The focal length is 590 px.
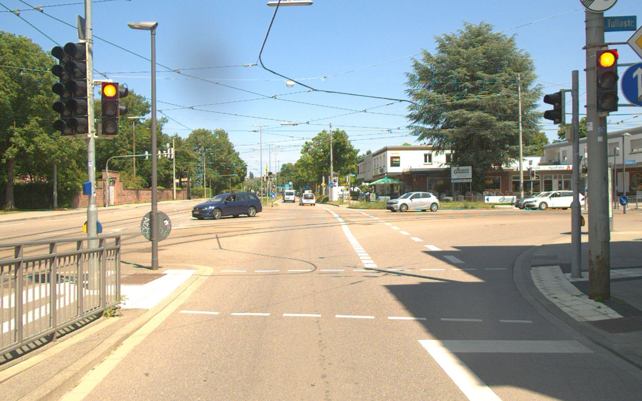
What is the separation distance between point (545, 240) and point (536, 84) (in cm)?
4864

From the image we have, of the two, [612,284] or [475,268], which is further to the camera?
[475,268]

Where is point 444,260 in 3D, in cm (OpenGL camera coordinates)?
(275, -127, -1322)

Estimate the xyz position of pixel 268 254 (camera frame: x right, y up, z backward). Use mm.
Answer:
(-1305, -1276, -14734)

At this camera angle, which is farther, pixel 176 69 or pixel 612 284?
pixel 176 69

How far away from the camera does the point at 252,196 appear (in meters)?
36.4

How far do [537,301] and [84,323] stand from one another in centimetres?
609

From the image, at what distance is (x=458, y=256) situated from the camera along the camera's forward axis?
1409cm

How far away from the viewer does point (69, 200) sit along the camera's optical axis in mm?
56023

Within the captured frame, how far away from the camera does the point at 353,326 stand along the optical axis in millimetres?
6994

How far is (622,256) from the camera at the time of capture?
12789mm

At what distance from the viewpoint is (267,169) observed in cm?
6564

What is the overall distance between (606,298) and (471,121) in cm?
5153

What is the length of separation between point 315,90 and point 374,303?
17.0 m

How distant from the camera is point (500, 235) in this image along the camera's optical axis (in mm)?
19952

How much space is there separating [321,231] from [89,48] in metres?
14.7

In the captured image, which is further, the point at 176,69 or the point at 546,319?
the point at 176,69

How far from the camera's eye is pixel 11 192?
5074 centimetres

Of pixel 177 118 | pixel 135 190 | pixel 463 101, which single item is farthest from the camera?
pixel 135 190

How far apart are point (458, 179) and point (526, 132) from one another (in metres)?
9.24

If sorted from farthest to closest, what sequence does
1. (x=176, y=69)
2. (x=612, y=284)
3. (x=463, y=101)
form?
1. (x=463, y=101)
2. (x=176, y=69)
3. (x=612, y=284)

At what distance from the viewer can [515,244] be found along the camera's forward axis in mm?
16981

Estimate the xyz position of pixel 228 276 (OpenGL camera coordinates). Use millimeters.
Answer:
(-1739, -1356, -11134)
